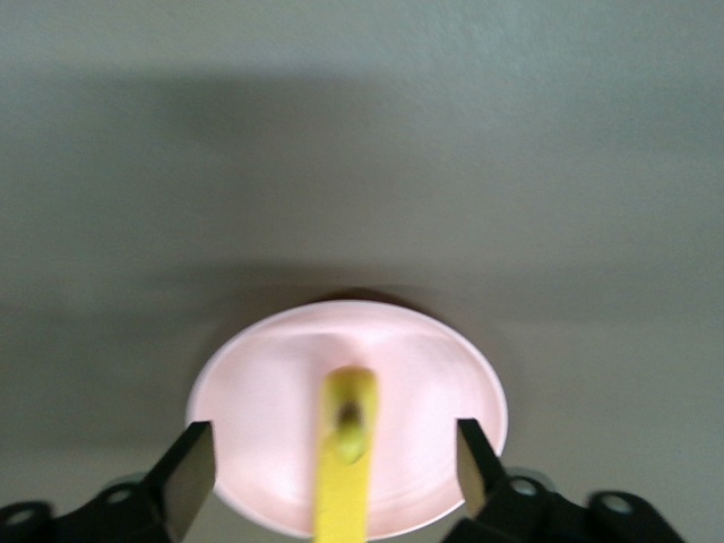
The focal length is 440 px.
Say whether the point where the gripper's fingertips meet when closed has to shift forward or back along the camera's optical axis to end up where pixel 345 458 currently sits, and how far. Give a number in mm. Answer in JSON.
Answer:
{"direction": "forward", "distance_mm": 69}

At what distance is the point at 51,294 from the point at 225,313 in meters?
0.10

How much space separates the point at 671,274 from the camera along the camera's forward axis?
0.867 ft

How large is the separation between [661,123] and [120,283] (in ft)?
1.03

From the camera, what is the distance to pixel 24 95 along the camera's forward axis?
0.22 meters

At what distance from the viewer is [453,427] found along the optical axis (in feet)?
0.97

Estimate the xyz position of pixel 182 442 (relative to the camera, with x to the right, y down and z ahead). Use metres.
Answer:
(-0.056, 0.053, 0.135)

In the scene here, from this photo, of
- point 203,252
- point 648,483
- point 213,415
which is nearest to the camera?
point 203,252

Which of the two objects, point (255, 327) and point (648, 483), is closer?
point (255, 327)

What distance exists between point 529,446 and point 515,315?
0.11 m

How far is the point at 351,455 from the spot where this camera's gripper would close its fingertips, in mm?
74

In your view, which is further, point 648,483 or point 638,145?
point 648,483

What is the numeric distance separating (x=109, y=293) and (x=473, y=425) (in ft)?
0.74

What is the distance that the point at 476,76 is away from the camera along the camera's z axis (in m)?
0.22

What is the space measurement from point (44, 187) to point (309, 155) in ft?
0.47

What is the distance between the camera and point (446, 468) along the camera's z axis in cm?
30.8

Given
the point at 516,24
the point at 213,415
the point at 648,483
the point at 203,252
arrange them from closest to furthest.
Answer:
the point at 516,24 → the point at 203,252 → the point at 213,415 → the point at 648,483

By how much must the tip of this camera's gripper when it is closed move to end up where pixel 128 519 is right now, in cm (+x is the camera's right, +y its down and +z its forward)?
(-4.2, -0.5, -6.7)

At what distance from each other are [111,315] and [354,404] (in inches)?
6.24

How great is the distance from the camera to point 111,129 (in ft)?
0.73

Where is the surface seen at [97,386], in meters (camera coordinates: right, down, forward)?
(-0.176, 0.075, 0.286)

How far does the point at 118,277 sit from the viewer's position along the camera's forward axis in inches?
10.08

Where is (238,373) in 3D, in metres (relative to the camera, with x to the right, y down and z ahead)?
(-0.077, 0.062, 0.268)

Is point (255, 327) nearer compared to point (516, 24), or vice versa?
point (516, 24)

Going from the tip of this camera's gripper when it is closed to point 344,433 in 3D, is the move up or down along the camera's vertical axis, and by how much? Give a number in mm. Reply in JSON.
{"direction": "down", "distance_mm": 23}

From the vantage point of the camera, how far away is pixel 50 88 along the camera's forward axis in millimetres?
215

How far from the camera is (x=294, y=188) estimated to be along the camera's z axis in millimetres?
238
